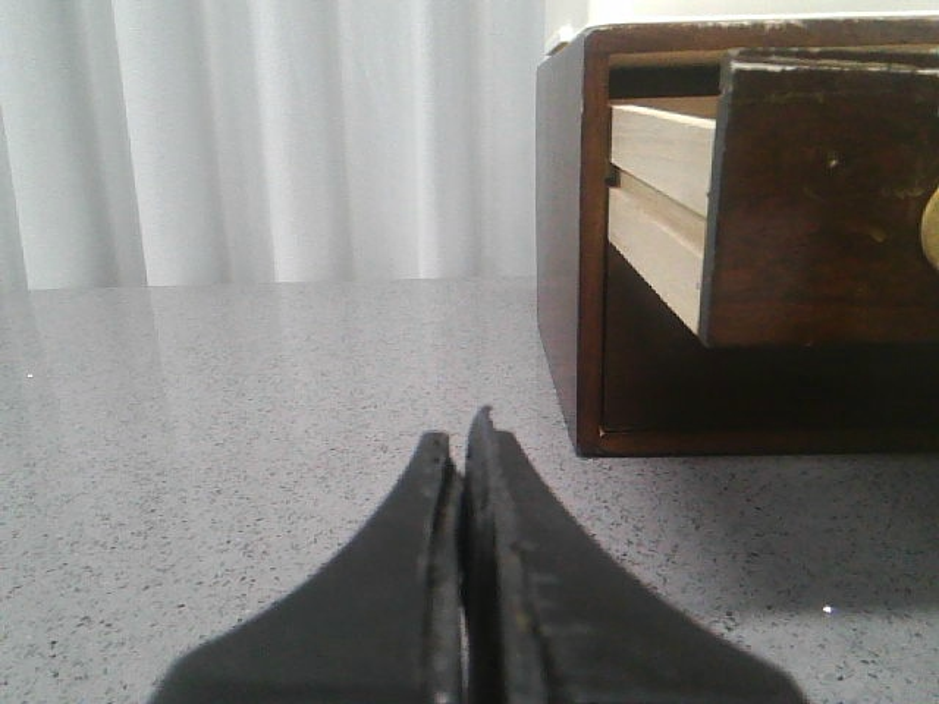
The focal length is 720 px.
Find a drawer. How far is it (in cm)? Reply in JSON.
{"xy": [773, 201], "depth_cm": 19.0}
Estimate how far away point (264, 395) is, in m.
0.475
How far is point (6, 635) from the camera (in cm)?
25.8
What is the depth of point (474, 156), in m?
0.755
